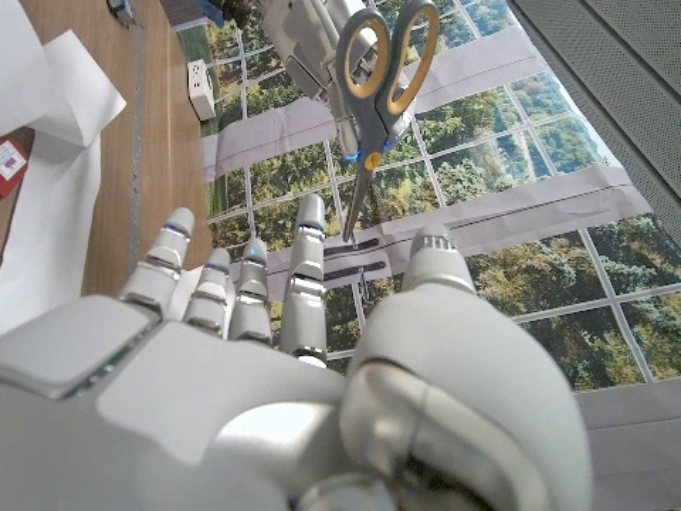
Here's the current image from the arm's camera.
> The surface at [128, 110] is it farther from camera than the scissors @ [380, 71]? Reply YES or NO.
YES.
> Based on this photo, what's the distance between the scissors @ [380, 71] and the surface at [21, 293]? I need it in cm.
Somewhere around 31.8 cm.
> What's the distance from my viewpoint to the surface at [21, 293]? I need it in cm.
About 22.1 cm from the camera.
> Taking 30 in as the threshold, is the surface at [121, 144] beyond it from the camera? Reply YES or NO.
NO.
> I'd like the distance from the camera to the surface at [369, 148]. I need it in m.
I'd estimate 0.280 m.
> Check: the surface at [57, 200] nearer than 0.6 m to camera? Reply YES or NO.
YES.
